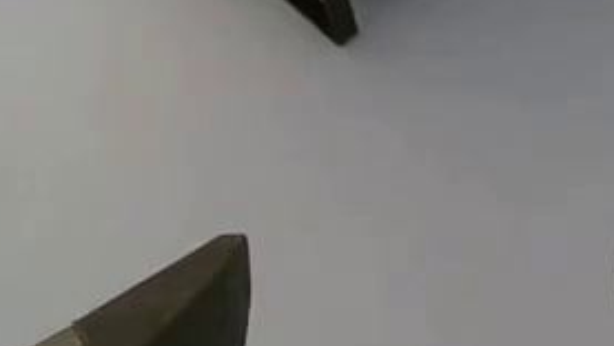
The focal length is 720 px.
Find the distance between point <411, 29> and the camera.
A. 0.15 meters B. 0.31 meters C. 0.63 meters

B

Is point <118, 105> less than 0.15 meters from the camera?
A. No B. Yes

A

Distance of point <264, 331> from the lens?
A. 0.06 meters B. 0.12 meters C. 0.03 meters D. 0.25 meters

D

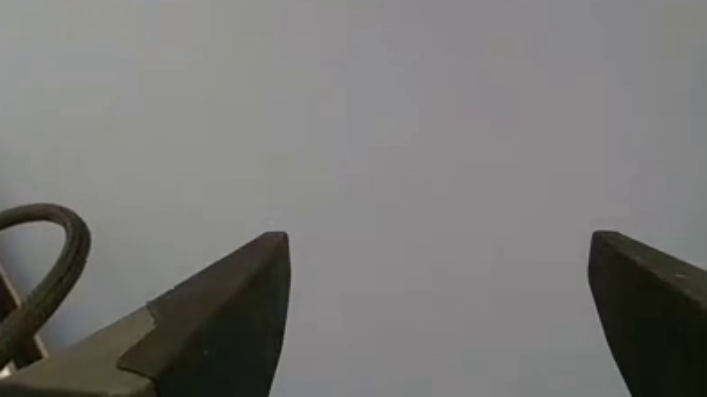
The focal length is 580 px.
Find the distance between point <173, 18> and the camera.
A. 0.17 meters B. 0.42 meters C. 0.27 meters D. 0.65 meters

C

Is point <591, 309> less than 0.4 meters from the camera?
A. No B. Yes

B

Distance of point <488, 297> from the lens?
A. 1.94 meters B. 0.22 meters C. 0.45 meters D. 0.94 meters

B

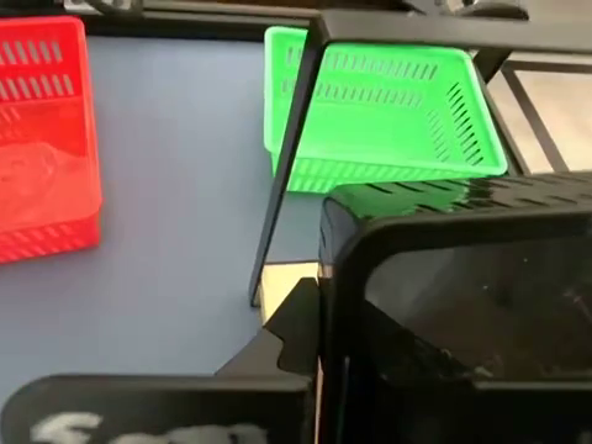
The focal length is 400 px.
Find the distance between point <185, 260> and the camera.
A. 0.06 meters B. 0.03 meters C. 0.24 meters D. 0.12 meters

C

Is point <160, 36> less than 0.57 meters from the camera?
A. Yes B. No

A

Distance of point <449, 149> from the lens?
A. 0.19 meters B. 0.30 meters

B

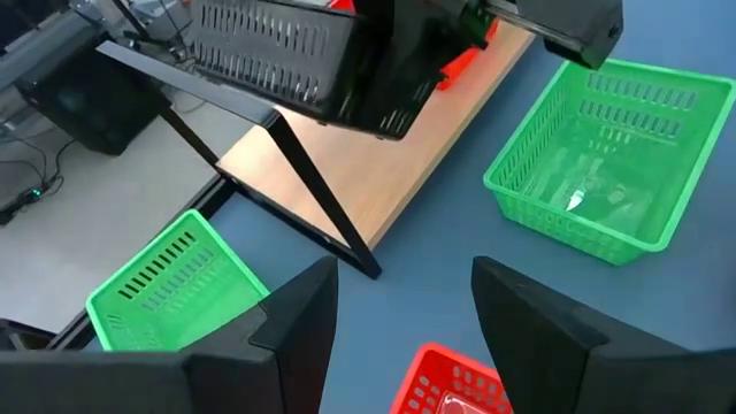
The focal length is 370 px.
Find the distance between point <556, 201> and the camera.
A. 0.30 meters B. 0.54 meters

A

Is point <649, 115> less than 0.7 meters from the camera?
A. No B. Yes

B

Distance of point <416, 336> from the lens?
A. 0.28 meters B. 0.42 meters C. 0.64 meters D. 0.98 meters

A

